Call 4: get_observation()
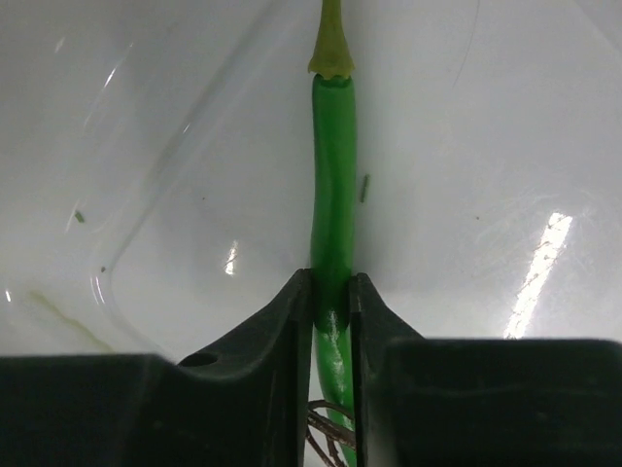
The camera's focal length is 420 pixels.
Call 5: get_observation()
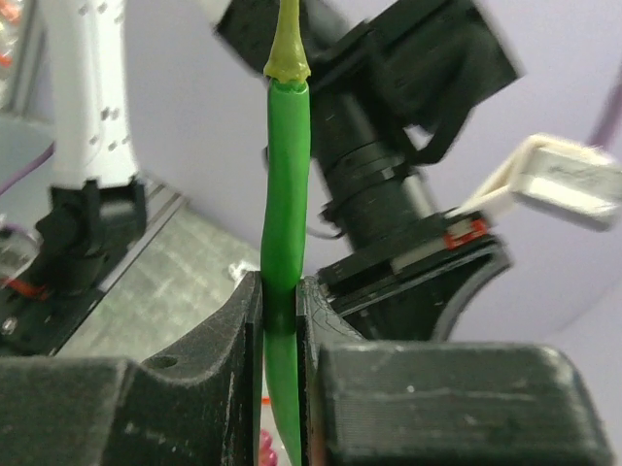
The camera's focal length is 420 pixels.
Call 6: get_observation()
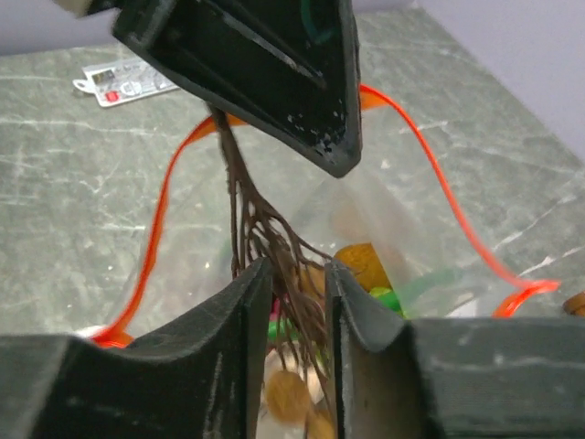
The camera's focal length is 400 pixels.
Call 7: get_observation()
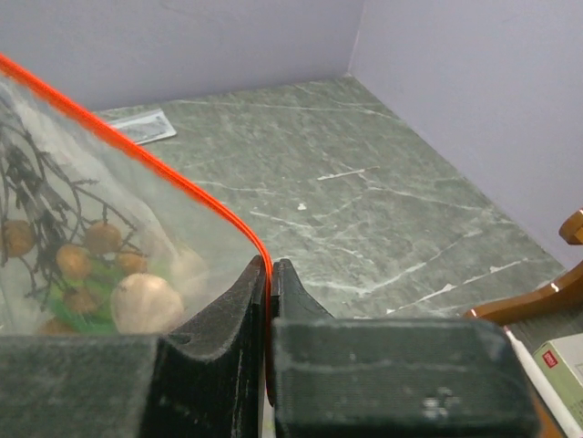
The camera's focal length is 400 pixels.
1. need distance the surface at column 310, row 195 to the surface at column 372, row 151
about 15.3 centimetres
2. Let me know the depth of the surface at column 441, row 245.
about 50.3 centimetres
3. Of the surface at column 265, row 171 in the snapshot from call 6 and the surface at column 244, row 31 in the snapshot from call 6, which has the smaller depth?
the surface at column 244, row 31 in the snapshot from call 6
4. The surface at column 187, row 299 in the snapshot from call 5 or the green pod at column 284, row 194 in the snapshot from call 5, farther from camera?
the surface at column 187, row 299 in the snapshot from call 5
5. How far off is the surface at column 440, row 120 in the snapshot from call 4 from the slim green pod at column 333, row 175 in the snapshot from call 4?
about 3.5 centimetres
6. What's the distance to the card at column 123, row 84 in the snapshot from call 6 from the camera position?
about 50.8 centimetres
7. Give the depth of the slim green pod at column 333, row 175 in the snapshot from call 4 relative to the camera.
about 12.6 centimetres
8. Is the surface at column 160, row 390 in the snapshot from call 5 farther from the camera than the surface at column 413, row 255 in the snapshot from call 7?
no
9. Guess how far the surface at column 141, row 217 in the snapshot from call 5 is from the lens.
about 42.4 centimetres
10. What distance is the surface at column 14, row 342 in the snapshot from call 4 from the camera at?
about 19.1 centimetres
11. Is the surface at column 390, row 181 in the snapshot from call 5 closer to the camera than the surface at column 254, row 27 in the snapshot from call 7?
yes
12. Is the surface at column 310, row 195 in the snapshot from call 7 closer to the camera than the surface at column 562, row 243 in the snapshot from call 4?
no
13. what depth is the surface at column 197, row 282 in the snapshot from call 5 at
about 59.1 centimetres
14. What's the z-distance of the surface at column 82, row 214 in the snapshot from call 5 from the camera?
about 37.7 centimetres
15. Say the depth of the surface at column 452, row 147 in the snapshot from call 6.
about 50.0 centimetres
